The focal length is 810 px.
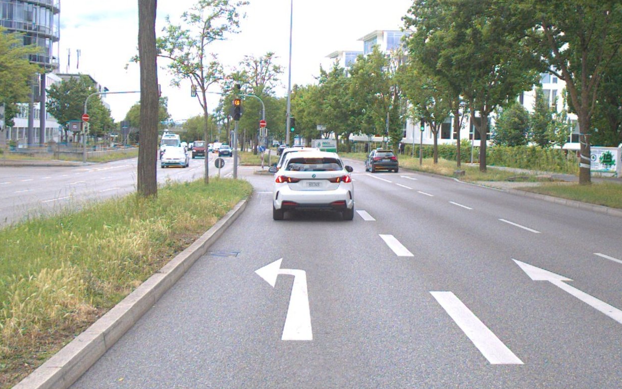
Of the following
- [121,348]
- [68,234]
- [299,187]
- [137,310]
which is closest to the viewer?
[121,348]

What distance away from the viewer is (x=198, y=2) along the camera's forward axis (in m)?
26.9

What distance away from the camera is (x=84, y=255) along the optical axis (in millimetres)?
9383

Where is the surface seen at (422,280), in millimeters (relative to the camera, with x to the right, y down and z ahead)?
(1312, 965, 9593)

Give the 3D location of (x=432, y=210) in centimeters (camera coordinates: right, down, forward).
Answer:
(312, 39, 2079)

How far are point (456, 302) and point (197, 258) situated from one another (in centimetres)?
419

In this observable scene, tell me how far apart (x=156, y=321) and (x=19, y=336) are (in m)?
1.47

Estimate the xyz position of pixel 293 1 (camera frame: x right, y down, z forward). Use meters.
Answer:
(-1.08, -11.24, 49.28)

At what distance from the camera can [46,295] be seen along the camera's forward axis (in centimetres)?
675

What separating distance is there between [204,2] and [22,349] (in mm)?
22589

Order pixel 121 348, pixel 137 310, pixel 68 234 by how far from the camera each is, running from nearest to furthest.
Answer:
pixel 121 348 < pixel 137 310 < pixel 68 234

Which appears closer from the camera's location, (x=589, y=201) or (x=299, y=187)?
(x=299, y=187)

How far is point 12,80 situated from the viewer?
61.6m

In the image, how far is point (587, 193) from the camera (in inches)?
915

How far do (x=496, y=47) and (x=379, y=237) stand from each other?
62.5 feet

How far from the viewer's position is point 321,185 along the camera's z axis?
17.6m

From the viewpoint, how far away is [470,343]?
259 inches

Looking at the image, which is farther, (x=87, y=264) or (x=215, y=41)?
(x=215, y=41)

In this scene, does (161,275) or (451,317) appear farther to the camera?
(161,275)

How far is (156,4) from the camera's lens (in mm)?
16986

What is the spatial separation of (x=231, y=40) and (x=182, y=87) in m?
2.36

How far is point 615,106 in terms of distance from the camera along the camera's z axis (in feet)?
134

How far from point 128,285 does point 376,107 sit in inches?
2731
